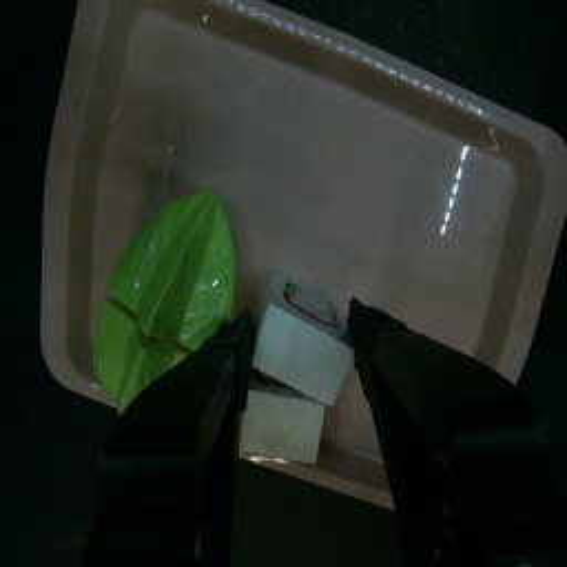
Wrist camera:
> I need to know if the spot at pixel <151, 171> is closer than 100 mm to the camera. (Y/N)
N.
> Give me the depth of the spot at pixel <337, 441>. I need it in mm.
It's about 187 mm away.
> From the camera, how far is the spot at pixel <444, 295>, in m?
It's 0.174 m away.
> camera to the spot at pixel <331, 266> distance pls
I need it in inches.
I'd estimate 6.9 in.
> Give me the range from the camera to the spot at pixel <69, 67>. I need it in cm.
Approximately 16.1 cm.
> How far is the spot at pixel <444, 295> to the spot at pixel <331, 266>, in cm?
It's about 5.8 cm.
